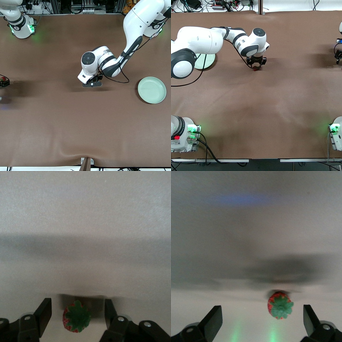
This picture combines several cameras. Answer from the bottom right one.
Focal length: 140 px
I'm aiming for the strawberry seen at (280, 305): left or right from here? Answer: Right
